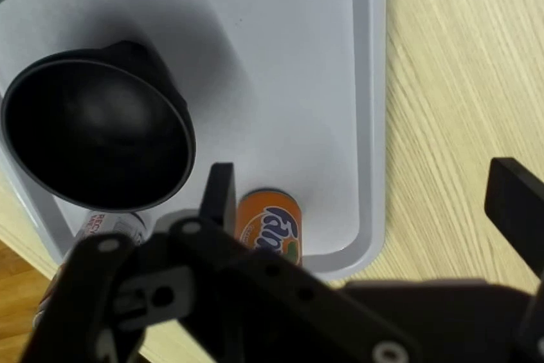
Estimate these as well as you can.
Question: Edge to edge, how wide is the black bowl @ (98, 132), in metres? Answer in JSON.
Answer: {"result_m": 0.123}

